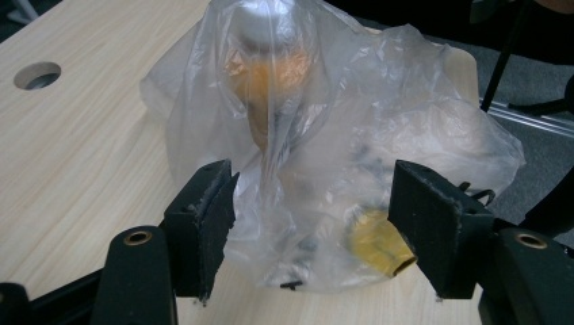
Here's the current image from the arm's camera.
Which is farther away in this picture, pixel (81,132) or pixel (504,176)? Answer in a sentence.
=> That's pixel (81,132).
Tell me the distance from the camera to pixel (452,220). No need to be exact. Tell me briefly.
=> Around 71 mm.
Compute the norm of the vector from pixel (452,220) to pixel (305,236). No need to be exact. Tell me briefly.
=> Close to 136 mm.
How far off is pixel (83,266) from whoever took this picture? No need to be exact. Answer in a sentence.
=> It's roughly 235 mm from the lens.
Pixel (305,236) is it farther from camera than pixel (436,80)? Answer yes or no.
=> No
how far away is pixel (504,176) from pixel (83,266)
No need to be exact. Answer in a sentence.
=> It's about 344 mm.
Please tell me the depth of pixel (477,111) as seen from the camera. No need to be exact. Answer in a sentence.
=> It's about 272 mm away.
